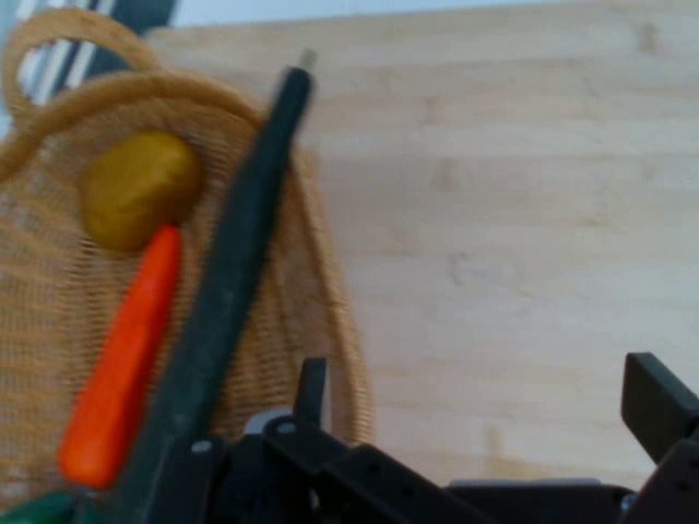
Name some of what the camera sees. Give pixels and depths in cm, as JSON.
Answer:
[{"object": "red-orange vegetable", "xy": [120, 359], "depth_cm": 41.7}]

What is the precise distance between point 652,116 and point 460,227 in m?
0.142

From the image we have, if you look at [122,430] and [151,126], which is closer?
[122,430]

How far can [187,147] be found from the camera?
17.57 inches

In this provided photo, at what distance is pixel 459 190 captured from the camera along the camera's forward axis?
1.456ft

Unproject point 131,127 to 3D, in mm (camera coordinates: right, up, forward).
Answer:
(-154, 95, 468)

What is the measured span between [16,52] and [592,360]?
397 mm

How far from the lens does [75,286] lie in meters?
0.477

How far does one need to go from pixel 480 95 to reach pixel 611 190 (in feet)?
0.365

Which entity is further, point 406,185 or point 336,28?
point 336,28

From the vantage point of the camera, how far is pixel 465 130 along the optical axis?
457 mm

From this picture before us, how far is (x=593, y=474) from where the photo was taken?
1.236ft

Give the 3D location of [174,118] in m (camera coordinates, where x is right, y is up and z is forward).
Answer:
(-0.122, 0.100, 0.462)

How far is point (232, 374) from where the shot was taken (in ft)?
1.418

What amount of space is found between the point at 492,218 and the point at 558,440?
143mm

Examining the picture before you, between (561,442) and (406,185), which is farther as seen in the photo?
(406,185)

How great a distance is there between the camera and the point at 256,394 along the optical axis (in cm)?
42.4

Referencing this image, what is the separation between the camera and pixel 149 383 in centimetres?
43.3
